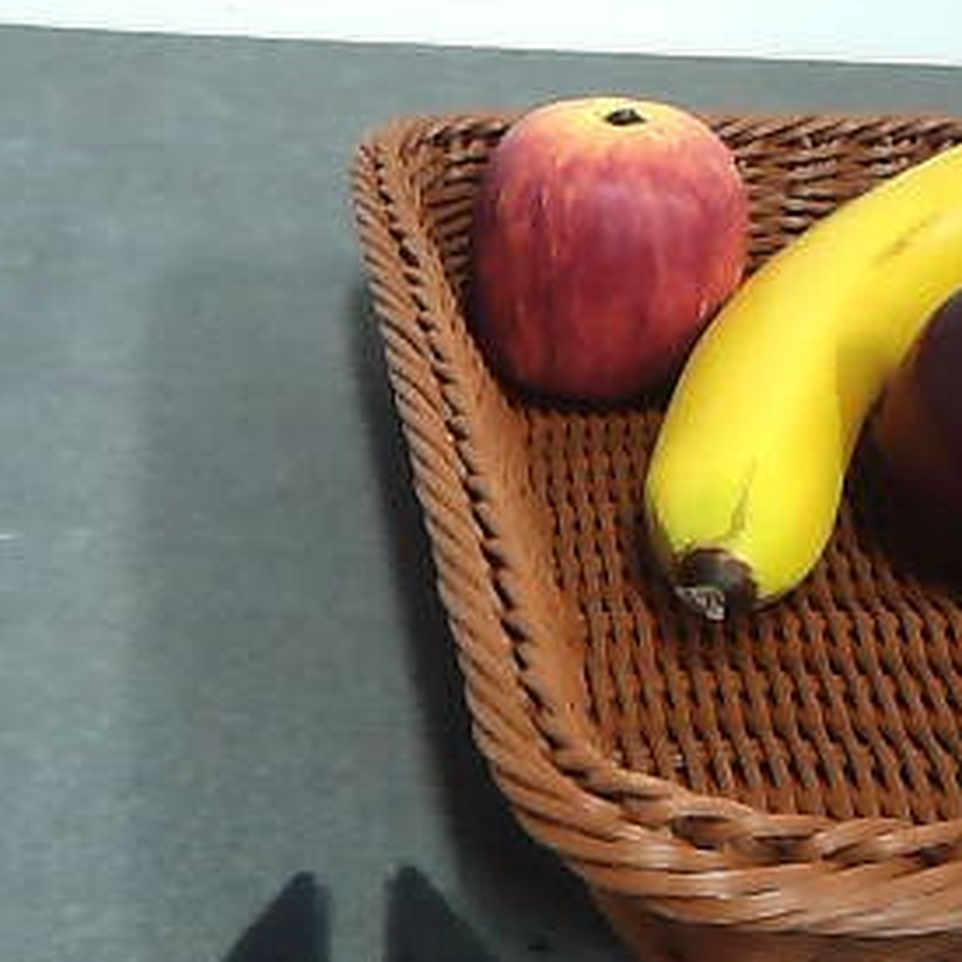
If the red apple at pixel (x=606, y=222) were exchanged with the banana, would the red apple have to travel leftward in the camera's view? no
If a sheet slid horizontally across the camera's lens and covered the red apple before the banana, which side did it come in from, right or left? left
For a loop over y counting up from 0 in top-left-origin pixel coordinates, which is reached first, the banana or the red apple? the red apple
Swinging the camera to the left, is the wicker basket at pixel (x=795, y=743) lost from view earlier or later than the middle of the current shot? earlier
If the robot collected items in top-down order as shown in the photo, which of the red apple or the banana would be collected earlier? the red apple
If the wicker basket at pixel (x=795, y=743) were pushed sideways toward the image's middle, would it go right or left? left
